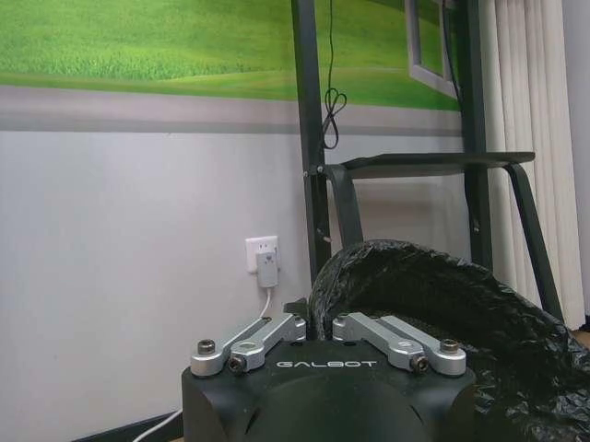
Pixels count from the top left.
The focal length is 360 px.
Query: Looking at this photo, what's the depth of the spot at pixel (30, 386)? No need to be exact.
Result: Somewhere near 705 millimetres.
Query: I need to know: is the spot at pixel (564, 245) nearer the camera than the spot at pixel (24, 333) is?
Result: no
Query: Say the depth of the spot at pixel (378, 223). No need to be exact.
Result: About 1051 millimetres from the camera.
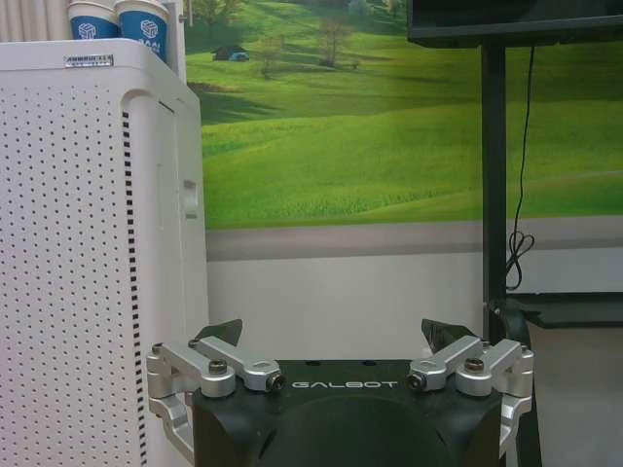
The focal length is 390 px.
Query: Looking at this photo, what's the depth of the spot at pixel (164, 289)? No need to be exact.
Result: Somewhere near 605 millimetres.
Query: I need to know: is the spot at pixel (54, 327) nearer the camera than the spot at pixel (406, 196) is?
Result: yes
Query: Say the depth of the spot at pixel (475, 322). No need to be exact.
Result: About 1022 millimetres from the camera.
